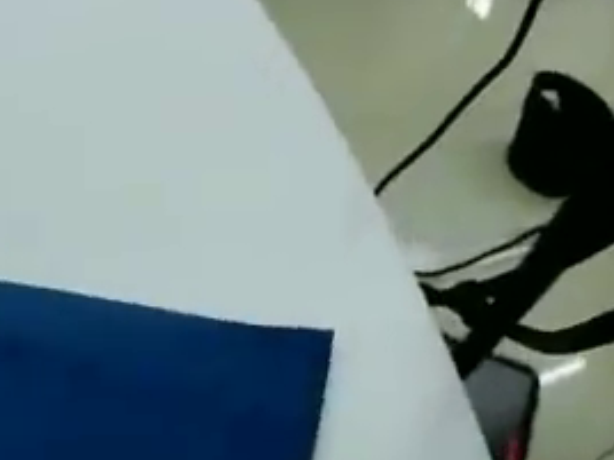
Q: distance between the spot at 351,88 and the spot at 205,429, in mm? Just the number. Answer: 1536
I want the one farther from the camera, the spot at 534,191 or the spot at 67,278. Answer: spot at 534,191
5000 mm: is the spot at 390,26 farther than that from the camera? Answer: No
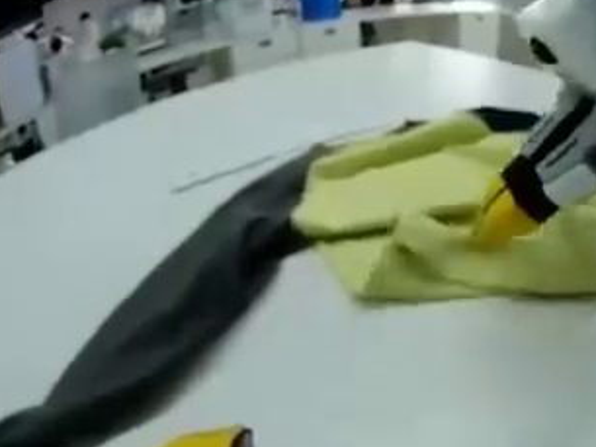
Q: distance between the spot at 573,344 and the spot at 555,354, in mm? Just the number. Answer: 14
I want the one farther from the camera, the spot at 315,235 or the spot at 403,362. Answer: spot at 315,235
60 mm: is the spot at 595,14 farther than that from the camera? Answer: Yes
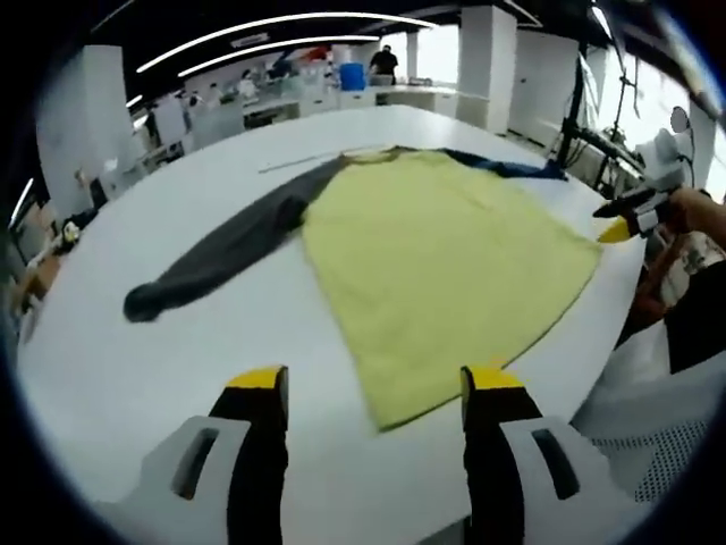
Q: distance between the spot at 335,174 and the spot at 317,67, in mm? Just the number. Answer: 6328
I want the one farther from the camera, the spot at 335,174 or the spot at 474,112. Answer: spot at 474,112
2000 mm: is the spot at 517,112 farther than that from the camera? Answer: Yes
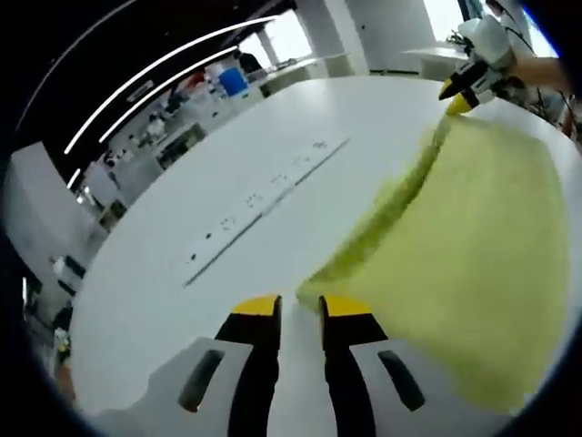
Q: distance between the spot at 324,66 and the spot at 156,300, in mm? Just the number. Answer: 3208
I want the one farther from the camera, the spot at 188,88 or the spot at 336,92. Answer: spot at 188,88
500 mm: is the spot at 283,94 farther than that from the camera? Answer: Yes
